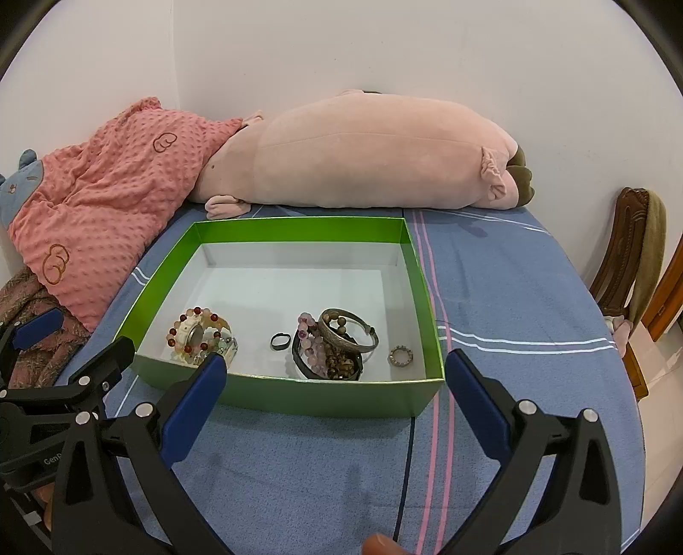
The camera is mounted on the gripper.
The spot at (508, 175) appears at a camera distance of 44 cm.
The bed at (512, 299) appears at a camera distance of 29 cm.
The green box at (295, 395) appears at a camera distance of 17 cm.
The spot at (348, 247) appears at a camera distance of 32 cm.
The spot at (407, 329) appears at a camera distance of 26 cm.
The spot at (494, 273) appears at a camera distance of 33 cm.
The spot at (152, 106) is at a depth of 44 cm.
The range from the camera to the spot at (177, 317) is 27 cm.
